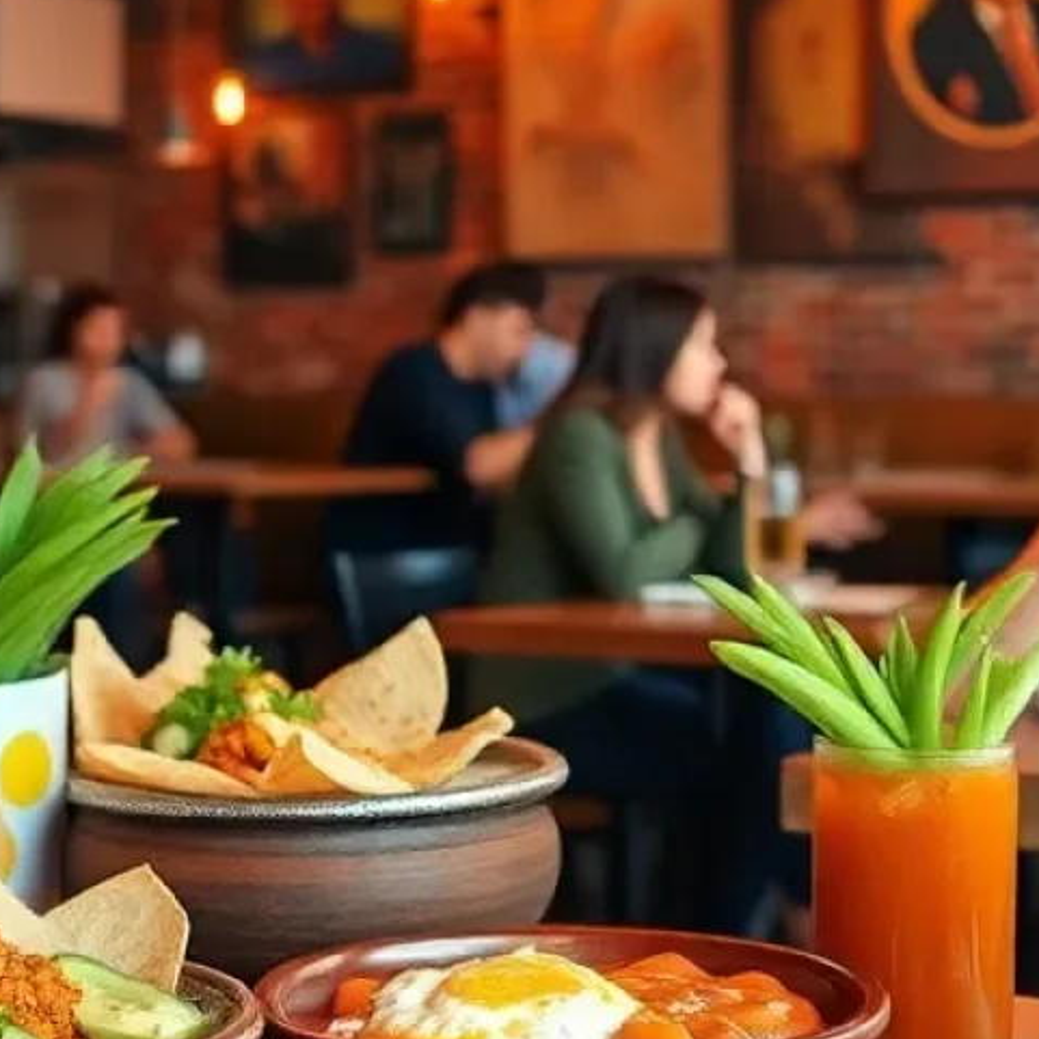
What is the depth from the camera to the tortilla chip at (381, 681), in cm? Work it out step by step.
Edge pixels: (323, 726), (442, 649)
Physical size parallel to the image plane: about 8.8 cm
Apparent size = sqrt((442 - 323)^2 + (726 - 649)^2) = 142 px
Focal length: about 2600 px
Distance = focal length * physical size / apparent size = 2600 * 8.8 / 142 = 161.1 cm
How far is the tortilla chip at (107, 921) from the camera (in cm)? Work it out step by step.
Edge pixels: (43, 927), (189, 927)
Physical size parallel to the image plane: about 6.3 cm
Apparent size = 189 - 43 = 146 px
Distance = focal length * physical size / apparent size = 2600 * 6.3 / 146 = 112.2 cm
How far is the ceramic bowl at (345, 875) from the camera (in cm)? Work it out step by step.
Edge pixels: (64, 884), (561, 846)
Physical size parallel to the image plane: about 24.0 cm
Apparent size = sqrt((561 - 64)^2 + (884 - 846)^2) = 498 px
Distance = focal length * physical size / apparent size = 2600 * 24.0 / 498 = 125.3 cm
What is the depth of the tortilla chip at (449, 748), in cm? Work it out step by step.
Edge pixels: (398, 779), (513, 723)
Physical size parallel to the image plane: about 7.0 cm
Apparent size = sqrt((513 - 398)^2 + (779 - 723)^2) = 128 px
Distance = focal length * physical size / apparent size = 2600 * 7.0 / 128 = 142.2 cm
